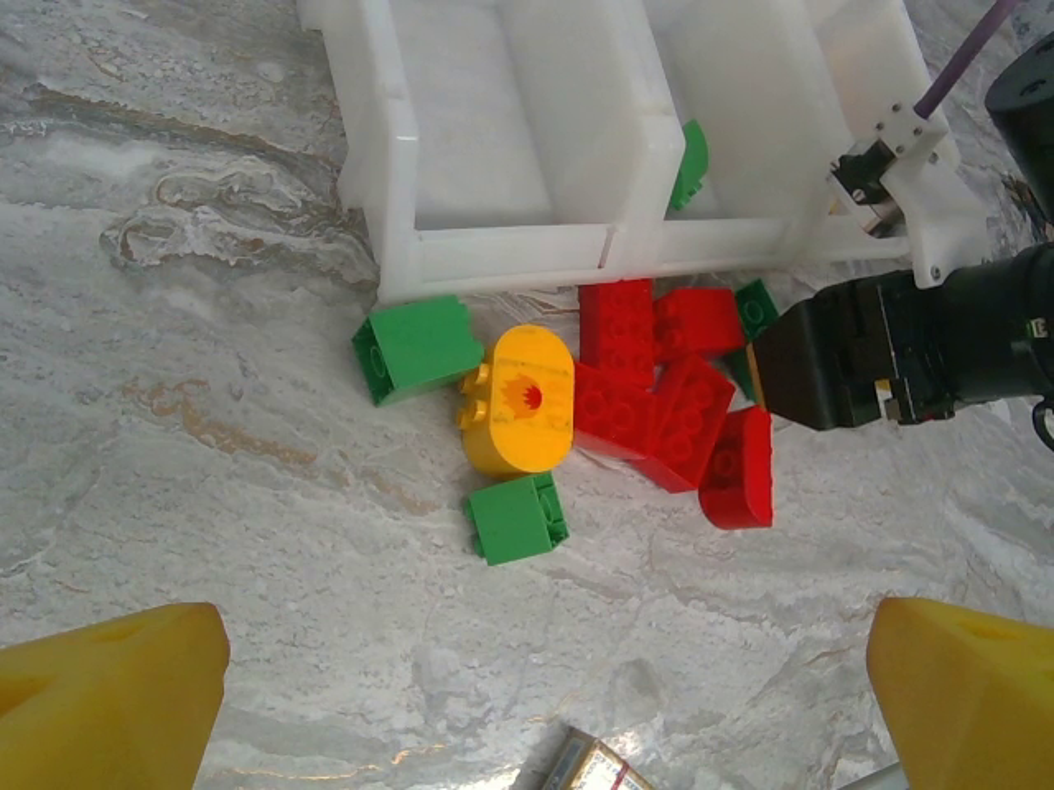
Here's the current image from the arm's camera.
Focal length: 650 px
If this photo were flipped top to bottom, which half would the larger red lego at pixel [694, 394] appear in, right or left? right
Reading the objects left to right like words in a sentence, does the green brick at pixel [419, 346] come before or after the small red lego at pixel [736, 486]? before
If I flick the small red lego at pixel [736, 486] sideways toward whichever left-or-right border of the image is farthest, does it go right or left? left
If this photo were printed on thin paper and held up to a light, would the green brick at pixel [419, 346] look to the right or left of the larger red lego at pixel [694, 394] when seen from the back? right
